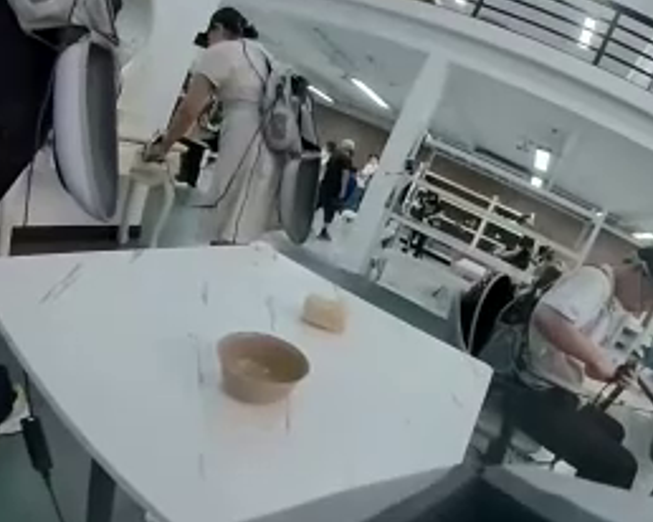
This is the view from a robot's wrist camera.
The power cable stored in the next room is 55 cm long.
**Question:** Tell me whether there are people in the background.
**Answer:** Yes, several people can be seen in the background.

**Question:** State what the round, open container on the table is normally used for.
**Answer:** Holding food or liquids

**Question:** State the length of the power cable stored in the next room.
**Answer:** The power cable stored in the next room is 55 cm long.

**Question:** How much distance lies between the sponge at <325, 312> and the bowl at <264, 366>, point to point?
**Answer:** 8.6 inches

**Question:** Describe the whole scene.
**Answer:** A white table with thin grey marble-like streaks holds a brown bowl and a small pale tan block. Behind it is a bright indoor space with white pillars, metal frames and ceiling lights. Several people are around the room, including one in a light dress and dark cap wearing a backpack.

